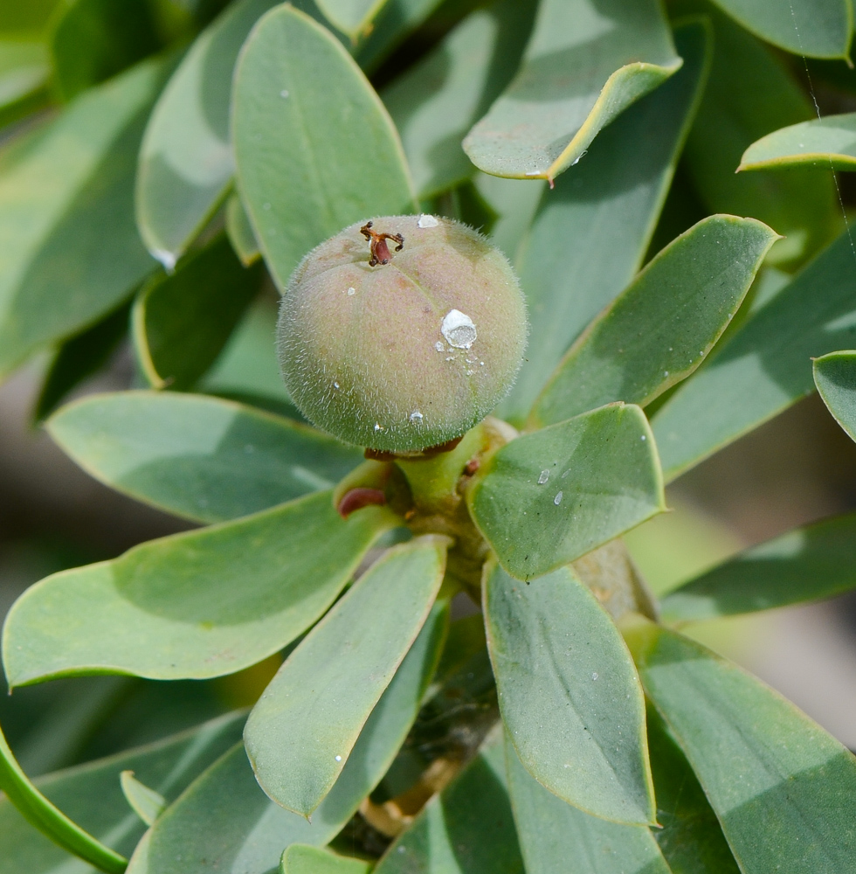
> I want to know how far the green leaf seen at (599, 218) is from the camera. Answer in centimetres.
Approximately 6.7 cm.
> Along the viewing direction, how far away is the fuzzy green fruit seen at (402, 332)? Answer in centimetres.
Approximately 5.2 cm.
